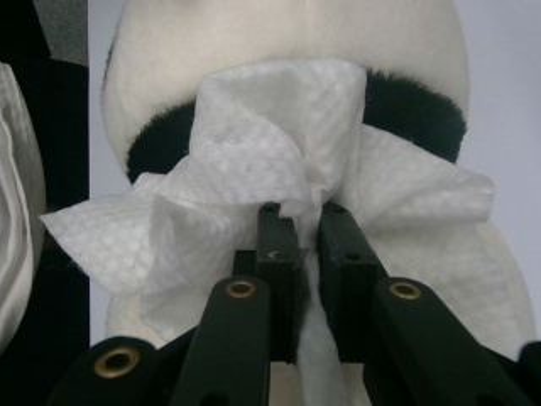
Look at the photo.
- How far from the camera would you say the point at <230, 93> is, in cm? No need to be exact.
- 9 centimetres, roughly.
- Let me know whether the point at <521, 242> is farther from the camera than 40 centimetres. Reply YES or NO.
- NO.
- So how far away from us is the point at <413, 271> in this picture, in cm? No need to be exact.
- The camera is 10 centimetres from the point at <413, 271>.
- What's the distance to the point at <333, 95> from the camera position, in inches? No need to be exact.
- 4 inches.
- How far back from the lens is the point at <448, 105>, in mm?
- 122 millimetres.
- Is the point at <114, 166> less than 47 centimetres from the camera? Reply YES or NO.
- YES.
